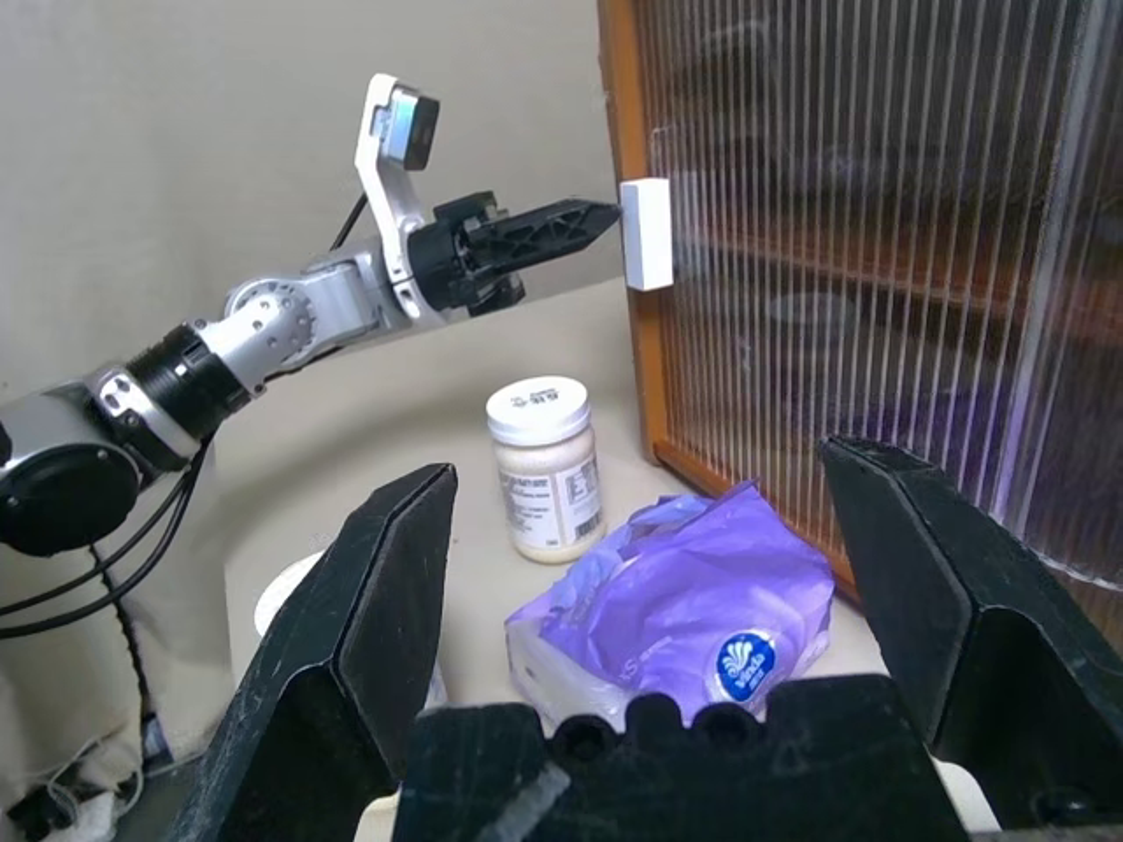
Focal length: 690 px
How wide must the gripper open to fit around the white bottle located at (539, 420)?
5.2 centimeters
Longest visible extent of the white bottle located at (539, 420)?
10.1 centimeters
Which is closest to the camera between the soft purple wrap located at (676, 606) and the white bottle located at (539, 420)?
The soft purple wrap
